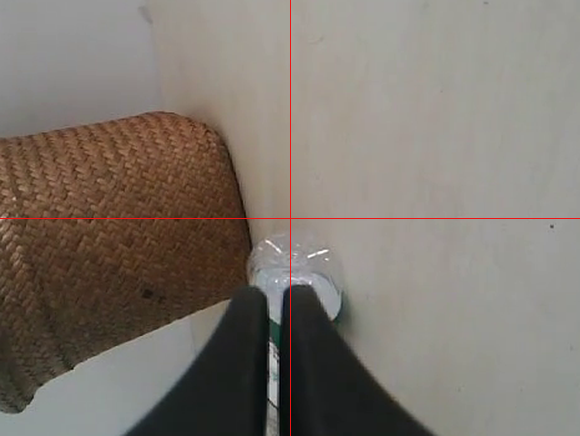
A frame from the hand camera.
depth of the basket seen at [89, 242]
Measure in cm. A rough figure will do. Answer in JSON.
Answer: {"value_cm": 49}
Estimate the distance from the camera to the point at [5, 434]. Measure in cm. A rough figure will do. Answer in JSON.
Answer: {"value_cm": 91}
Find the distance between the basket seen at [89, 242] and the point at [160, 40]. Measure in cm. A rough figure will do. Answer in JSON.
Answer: {"value_cm": 26}
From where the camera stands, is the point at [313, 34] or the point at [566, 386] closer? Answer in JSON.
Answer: {"value": "point at [566, 386]"}
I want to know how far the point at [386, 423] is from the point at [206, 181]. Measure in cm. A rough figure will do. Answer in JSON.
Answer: {"value_cm": 46}
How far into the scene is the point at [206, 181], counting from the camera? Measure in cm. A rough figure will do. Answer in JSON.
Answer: {"value_cm": 53}
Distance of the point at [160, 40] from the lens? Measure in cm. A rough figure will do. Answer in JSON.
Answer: {"value_cm": 64}
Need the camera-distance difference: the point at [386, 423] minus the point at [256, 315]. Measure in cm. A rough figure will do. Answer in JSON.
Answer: {"value_cm": -3}
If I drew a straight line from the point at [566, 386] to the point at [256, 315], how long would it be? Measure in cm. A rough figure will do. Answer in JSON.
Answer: {"value_cm": 19}
